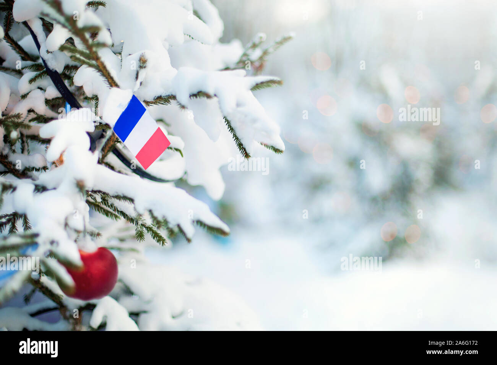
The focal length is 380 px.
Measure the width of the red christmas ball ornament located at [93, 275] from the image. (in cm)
It's about 7.0 centimeters across.
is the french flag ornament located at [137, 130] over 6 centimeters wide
Nope
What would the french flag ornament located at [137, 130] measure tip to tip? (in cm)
Somewhere around 8.5 centimeters.
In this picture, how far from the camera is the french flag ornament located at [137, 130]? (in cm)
42.9 centimeters.
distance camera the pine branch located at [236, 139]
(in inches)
Looks like 16.8 inches.
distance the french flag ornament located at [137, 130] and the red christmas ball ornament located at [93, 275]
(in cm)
Roughly 18.2 centimeters in a straight line.
